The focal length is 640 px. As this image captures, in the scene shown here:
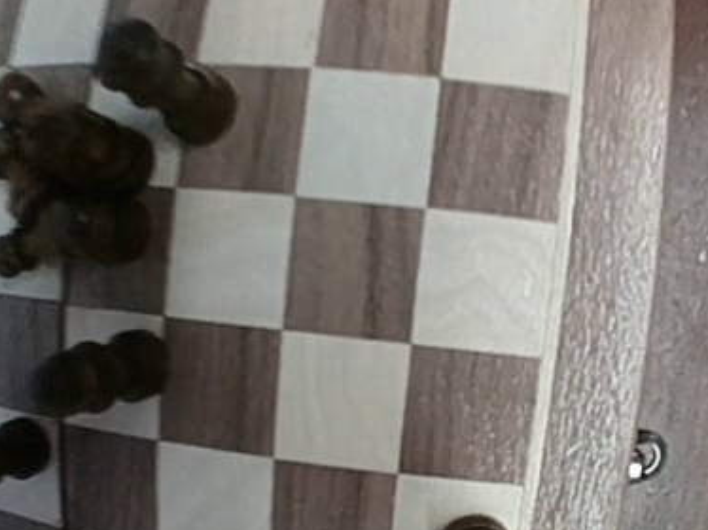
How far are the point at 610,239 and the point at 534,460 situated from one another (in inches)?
2.12

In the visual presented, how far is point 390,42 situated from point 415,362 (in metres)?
0.074

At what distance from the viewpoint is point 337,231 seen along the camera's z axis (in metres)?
0.144

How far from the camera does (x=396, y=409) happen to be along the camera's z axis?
0.465 ft

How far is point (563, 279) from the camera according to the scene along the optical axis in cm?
13.7

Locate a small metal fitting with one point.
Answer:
[646, 455]

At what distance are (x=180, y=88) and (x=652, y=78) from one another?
0.344ft

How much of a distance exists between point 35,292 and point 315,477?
3.41 inches

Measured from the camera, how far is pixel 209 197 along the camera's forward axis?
0.148 m

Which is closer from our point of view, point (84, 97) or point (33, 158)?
point (33, 158)

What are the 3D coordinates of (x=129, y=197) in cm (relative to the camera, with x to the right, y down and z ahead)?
(-5.3, -1.6, 14.5)

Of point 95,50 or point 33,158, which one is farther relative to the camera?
point 95,50

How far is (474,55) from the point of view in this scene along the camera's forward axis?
0.460 ft

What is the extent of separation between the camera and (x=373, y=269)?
0.468 ft

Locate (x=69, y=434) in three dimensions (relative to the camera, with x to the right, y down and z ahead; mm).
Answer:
(-75, 42, 152)

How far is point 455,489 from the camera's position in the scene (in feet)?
0.459

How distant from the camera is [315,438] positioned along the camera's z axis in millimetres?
144
